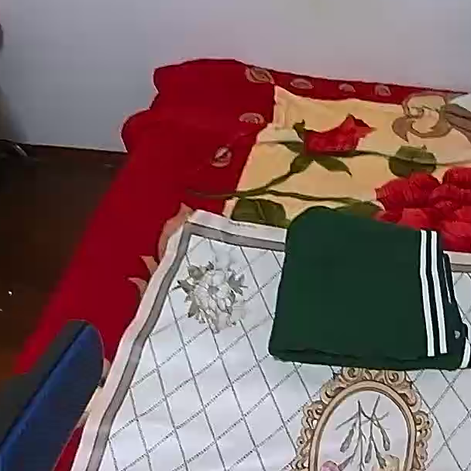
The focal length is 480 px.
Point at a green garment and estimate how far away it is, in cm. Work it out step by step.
Location: (366, 293)
Edge pixels: (279, 281), (458, 302)
Size in pixels = √((458 - 279)² + (302 - 281)²) = 180 px
True size ≈ 32.9 cm
Distance = focal length · true size / size in pixels = 480 · 32.9 / 180 = 87.7 cm
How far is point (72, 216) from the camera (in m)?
1.592
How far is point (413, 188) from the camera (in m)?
1.054
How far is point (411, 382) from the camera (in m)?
0.716
